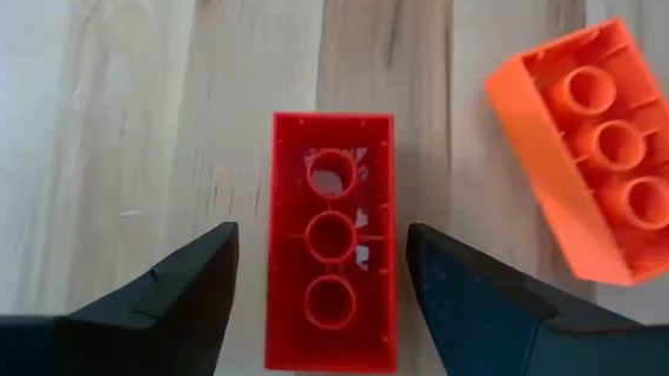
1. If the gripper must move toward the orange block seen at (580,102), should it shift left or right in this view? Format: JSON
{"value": "right"}
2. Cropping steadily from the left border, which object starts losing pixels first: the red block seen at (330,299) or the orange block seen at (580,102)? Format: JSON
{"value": "the red block"}
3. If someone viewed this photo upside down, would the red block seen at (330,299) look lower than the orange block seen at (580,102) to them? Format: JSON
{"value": "no"}
